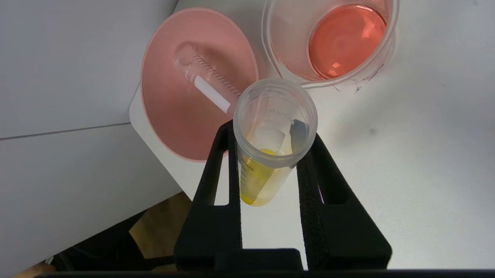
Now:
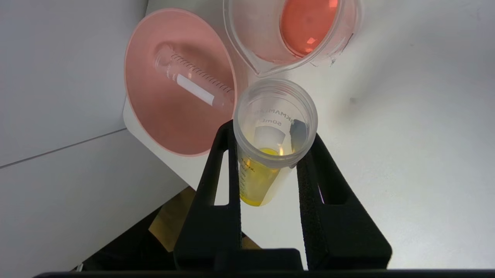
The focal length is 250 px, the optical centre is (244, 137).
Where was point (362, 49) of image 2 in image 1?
[389, 80]
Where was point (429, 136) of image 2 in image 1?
[447, 181]
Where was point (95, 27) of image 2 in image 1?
[121, 15]
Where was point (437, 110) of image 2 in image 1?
[459, 155]
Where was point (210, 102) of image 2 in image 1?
[225, 110]
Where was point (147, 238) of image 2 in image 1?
[125, 240]
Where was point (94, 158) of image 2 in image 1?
[91, 148]
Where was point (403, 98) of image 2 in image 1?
[426, 137]
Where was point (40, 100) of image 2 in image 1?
[49, 78]
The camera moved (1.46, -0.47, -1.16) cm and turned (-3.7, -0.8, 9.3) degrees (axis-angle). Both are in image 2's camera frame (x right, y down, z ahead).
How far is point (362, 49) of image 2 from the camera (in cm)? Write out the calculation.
Same point in image 1: (389, 80)
Lens distortion: small
Corrected for the turn = (389, 80) rotated by (3.7, 0.8, -9.3) degrees = (384, 38)
Disparity in x = 384 - 362 = 22 px
Pixels from centre = 384 - 244 = 140 px
Depth = (focal length * move right - pixels from centre * move ahead) / disparity = (250 * 1.46 - 140 * (-1.16)) / 22 = (365 - (-162.4)) / 22 = 527.4 / 22 = 24.0 cm
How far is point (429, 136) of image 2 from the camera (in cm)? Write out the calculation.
Same point in image 1: (447, 181)
Lens distortion: small
Corrected for the turn = (447, 181) rotated by (3.7, 0.8, -9.3) degrees = (455, 131)
Disparity in x = 455 - 429 = 26 px
Pixels from centre = 455 - 244 = 211 px
Depth = (focal length * move right - pixels from centre * move ahead) / disparity = (250 * 1.46 - 211 * (-1.16)) / 26 = (365 - (-244.76)) / 26 = 609.76 / 26 = 23.5 cm
